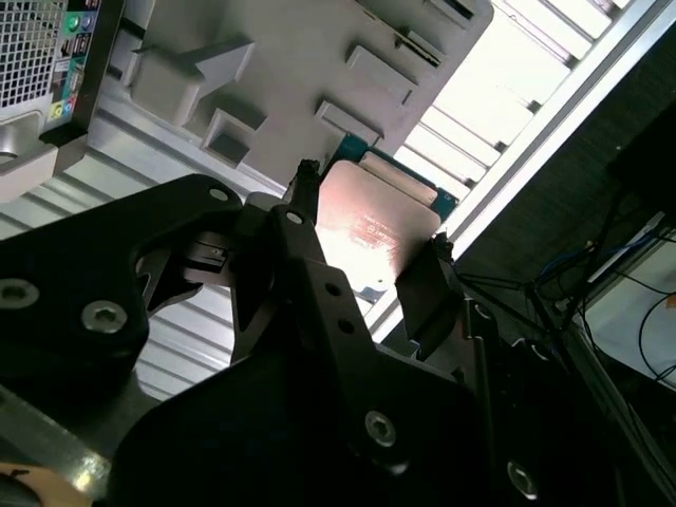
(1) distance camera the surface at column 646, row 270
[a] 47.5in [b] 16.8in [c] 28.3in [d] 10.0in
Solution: [a]
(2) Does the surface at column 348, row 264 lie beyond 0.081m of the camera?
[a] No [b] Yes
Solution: [b]
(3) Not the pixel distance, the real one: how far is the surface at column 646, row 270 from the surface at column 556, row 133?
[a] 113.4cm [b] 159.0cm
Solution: [a]
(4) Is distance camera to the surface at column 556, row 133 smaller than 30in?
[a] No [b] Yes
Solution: [b]
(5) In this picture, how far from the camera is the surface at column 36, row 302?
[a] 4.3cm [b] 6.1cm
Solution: [b]
